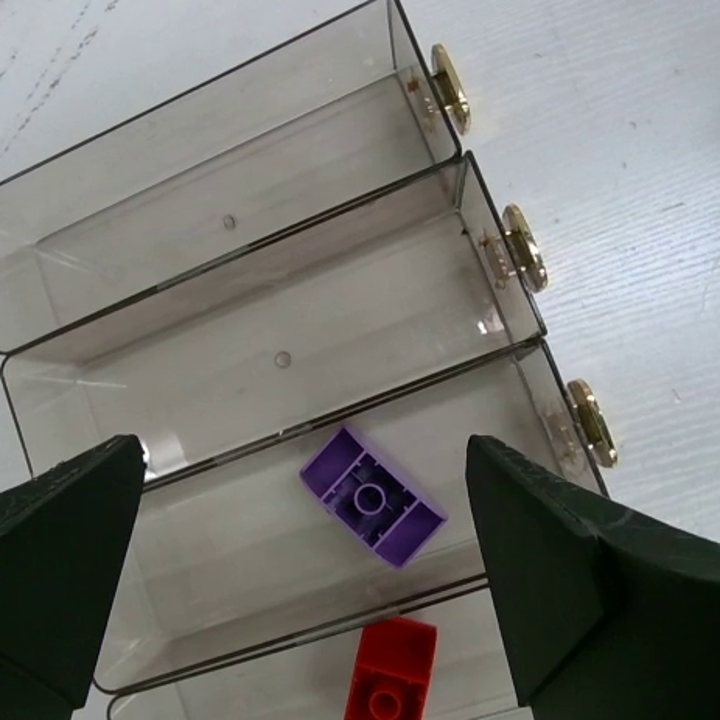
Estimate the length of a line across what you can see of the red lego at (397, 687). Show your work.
True size ≈ 3.1 cm
Opposite edges: (353, 678), (426, 693)
Size in pixels = sqrt((426 - 353)^2 + (693 - 678)^2) = 75 px
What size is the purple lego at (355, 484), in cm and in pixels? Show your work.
True size ≈ 6.1 cm
Opposite edges: (318, 452), (422, 543)
Size in pixels = sqrt((422 - 318)^2 + (543 - 452)^2) = 138 px
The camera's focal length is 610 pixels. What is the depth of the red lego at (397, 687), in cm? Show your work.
Distance from the camera = focal length * true size / size in pixels = 610 * 3.1 / 75 = 25.2 cm
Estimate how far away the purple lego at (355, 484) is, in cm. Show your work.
Distance from the camera = focal length * true size / size in pixels = 610 * 6.1 / 138 = 27.0 cm
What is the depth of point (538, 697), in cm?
10.1
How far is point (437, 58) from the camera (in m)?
0.265
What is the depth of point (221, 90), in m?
0.324
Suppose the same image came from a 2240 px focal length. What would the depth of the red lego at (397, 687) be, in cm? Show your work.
Distance from the camera = focal length * true size / size in pixels = 2240 * 3.1 / 75 = 92.6 cm
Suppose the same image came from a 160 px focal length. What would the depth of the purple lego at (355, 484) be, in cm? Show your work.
Distance from the camera = focal length * true size / size in pixels = 160 * 6.1 / 138 = 7.1 cm
